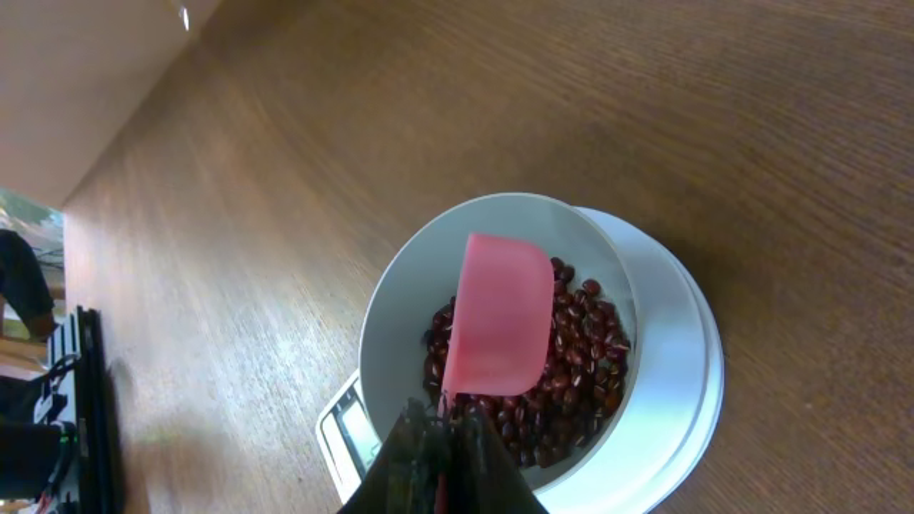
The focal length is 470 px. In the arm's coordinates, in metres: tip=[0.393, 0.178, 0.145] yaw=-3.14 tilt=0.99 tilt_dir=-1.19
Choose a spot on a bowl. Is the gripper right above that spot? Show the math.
Bowl: pixel (534, 219)
Where the gripper would land: (588, 454)
Offset right in the image ≈ -0.005 m
Offset up in the image ≈ 0.093 m
Image right, in the arm's axes = (cos(yaw), sin(yaw)) = (cos(-3.14), sin(-3.14)) = (-1.000, -0.002)
Image up, in the arm's axes = (-sin(yaw), cos(yaw)) = (0.002, -1.000)
Move = offset right × image right + offset up × image up = -0.005 × (-1.000, -0.002) + 0.093 × (0.002, -1.000) = (0.005, -0.093) m
Goal = tip + move = (0.393, 0.178) + (0.005, -0.093) = (0.398, 0.085) m
Length of the move = √(0.005² + (-0.093)²) = 0.093 m
Lined up (within 0.02 m)? 0.093 ≥ 0.02, so no
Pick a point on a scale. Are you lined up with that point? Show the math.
Scale: pixel (643, 463)
Where the gripper would land: (588, 454)
Offset right in the image ≈ 0.018 m
Offset up in the image ≈ -0.003 m
Image right, in the arm's axes = (cos(yaw), sin(yaw)) = (cos(-3.14), sin(-3.14)) = (-1.000, -0.002)
Image up, in the arm's axes = (-sin(yaw), cos(yaw)) = (0.002, -1.000)
Move = offset right × image right + offset up × image up = 0.018 × (-1.000, -0.002) + (-0.003) × (0.002, -1.000) = (-0.018, 0.003) m
Goal = tip + move = (0.393, 0.178) + (-0.018, 0.003) = (0.375, 0.181) m
Length of the move = √((-0.018)² + 0.003²) = 0.018 m
Lined up (within 0.02 m)? 0.018 < 0.02, so yes
